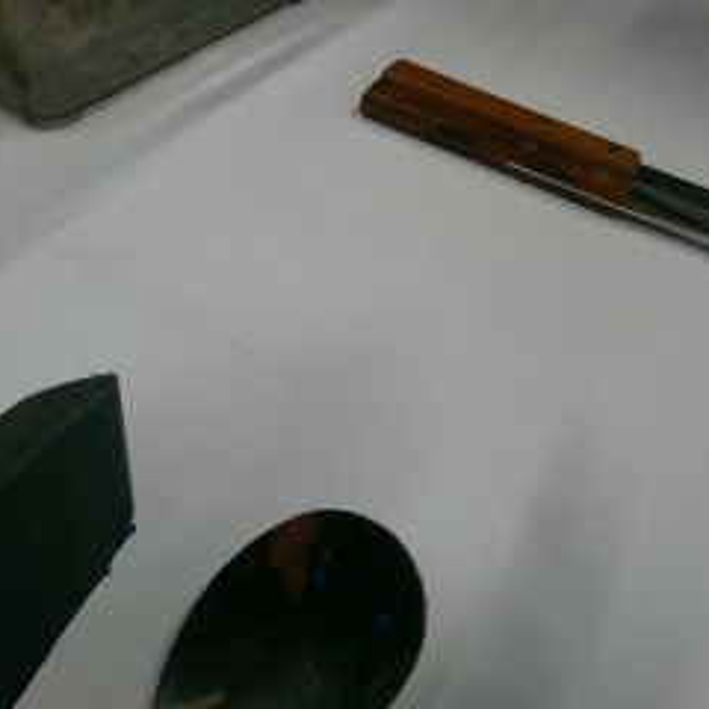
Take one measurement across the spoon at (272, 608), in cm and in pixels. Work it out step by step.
Physical size ≈ 3.9 cm
Endpoints: (190, 608), (423, 608)
Apparent size = 423 - 190 = 233 px
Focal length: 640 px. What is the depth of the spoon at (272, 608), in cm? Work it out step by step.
Distance from the camera = focal length × physical size / apparent size = 640 × 3.9 / 233 = 10.7 cm
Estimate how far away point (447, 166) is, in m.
0.221
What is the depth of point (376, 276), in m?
0.182
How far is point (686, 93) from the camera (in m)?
0.279
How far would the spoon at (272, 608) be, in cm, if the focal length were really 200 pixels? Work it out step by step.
Distance from the camera = focal length × physical size / apparent size = 200 × 3.9 / 233 = 3.3 cm
